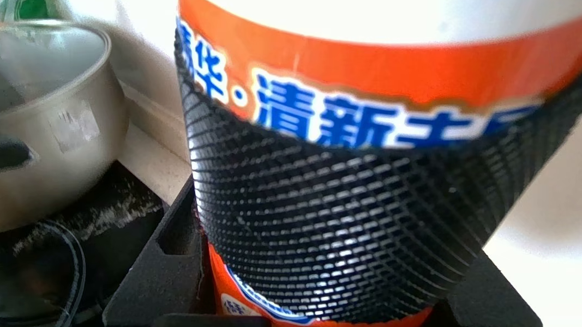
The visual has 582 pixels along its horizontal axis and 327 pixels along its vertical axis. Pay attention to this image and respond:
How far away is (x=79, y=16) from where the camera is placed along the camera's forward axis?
0.414 metres

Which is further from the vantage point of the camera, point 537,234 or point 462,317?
point 537,234

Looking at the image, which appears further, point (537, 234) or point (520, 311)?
point (537, 234)

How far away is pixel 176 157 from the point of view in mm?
397

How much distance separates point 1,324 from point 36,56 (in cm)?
24.7

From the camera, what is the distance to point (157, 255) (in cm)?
8.6

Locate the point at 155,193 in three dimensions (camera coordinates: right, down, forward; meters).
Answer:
(-0.139, 0.030, 0.355)

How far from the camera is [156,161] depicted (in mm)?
391

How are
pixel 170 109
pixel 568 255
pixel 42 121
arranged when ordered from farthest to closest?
pixel 170 109
pixel 42 121
pixel 568 255

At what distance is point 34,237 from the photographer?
1.007 feet

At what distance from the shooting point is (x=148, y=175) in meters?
0.373

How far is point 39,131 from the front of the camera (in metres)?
0.273

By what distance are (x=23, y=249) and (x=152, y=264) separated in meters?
0.300

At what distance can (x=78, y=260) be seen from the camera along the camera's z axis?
29.2 cm

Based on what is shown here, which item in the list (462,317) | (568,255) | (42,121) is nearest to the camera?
(462,317)

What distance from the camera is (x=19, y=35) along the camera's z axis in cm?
35.2

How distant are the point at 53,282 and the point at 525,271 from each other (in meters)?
0.344

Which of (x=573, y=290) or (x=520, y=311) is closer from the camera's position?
(x=520, y=311)

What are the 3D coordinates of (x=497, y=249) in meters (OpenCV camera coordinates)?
(0.131, 0.055, 0.230)

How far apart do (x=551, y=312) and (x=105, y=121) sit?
0.376 meters

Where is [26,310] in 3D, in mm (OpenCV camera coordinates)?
(-205, 114, 259)

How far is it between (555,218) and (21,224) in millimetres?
405
